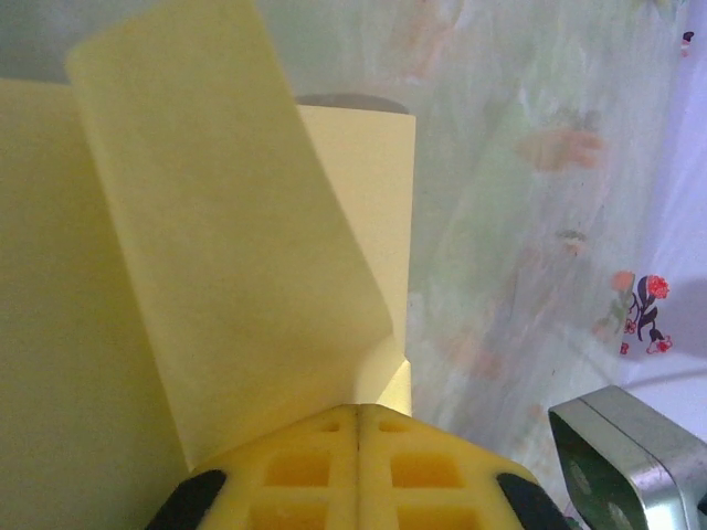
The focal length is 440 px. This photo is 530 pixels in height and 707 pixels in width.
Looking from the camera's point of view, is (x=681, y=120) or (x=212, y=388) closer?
(x=212, y=388)

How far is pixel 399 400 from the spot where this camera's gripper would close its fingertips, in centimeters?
1.8

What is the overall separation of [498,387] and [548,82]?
123mm

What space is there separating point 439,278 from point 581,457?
0.07 meters

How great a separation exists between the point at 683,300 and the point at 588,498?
0.53 metres

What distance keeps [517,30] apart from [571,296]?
7.05 inches

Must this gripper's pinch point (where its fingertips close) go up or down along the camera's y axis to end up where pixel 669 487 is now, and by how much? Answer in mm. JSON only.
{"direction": "down", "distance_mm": 22}

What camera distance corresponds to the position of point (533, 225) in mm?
179

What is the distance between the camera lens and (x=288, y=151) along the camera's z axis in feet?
0.22

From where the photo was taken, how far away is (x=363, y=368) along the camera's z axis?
9.3 centimetres

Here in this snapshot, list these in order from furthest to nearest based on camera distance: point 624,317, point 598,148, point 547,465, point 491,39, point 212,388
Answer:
point 624,317 > point 547,465 > point 598,148 > point 491,39 > point 212,388

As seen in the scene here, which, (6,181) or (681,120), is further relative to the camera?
(681,120)

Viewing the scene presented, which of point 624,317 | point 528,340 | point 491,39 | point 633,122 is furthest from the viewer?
point 624,317

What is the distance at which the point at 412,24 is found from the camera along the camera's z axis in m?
0.09

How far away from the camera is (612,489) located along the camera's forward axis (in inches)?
4.46

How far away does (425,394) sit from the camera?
0.13 m

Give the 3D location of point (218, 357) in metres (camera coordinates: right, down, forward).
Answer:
(-0.020, 0.014, 0.065)

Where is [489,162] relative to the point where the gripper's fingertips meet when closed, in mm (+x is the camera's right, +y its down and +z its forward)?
(41, -62, 40)

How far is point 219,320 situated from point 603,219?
0.998ft

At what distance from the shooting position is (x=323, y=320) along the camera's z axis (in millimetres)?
80

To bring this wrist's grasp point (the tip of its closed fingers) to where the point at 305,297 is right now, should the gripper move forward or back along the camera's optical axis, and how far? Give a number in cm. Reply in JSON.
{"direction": "back", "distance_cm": 2.0}

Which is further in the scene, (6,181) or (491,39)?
(491,39)

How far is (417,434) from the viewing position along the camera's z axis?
0.249ft

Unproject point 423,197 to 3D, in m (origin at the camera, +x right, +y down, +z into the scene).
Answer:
(0.017, -0.017, 0.108)

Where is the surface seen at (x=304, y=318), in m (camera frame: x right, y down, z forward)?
(-0.009, 0.009, 0.076)

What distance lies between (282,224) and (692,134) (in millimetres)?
621

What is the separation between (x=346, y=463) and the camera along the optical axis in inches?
2.63
